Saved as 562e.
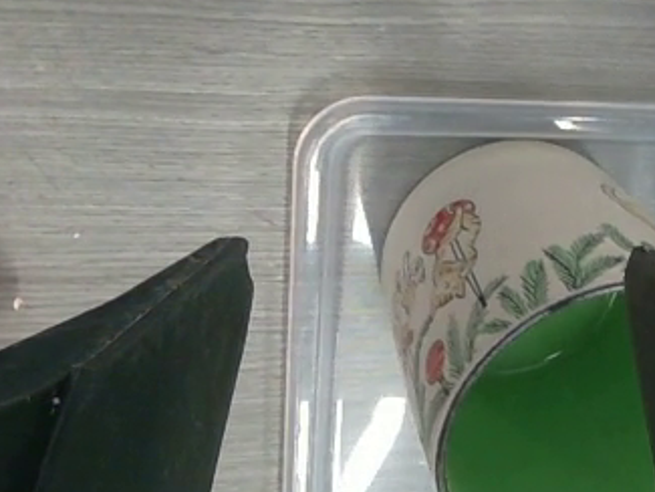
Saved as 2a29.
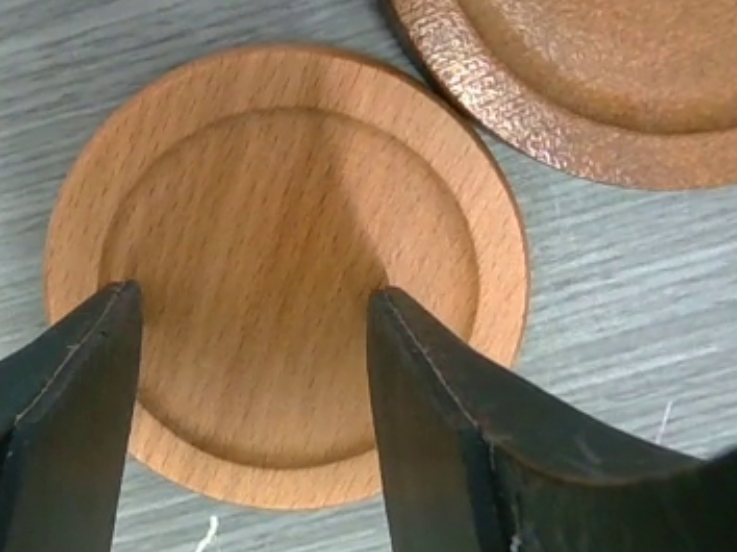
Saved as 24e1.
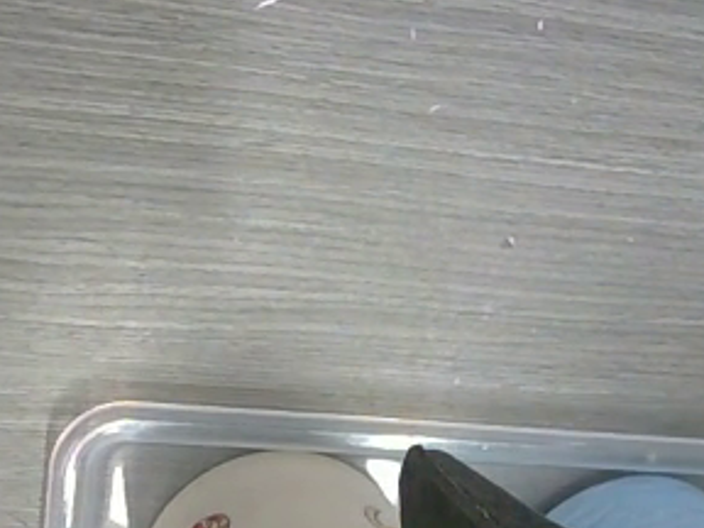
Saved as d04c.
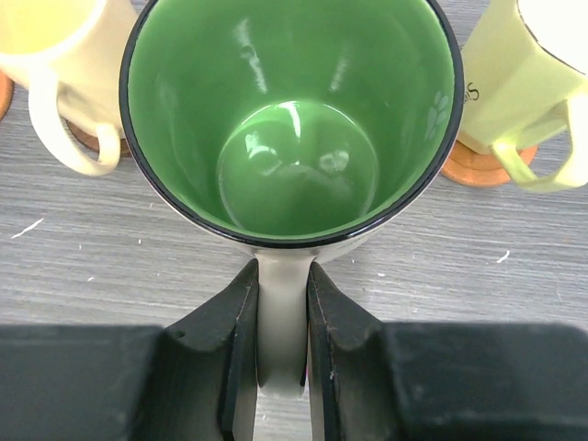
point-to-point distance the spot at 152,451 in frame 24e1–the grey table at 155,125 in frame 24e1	4 inches.
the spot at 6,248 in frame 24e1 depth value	12 inches.
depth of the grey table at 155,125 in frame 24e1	12 inches.
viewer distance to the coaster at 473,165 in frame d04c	10 inches.
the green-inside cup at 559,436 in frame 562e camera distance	11 inches.
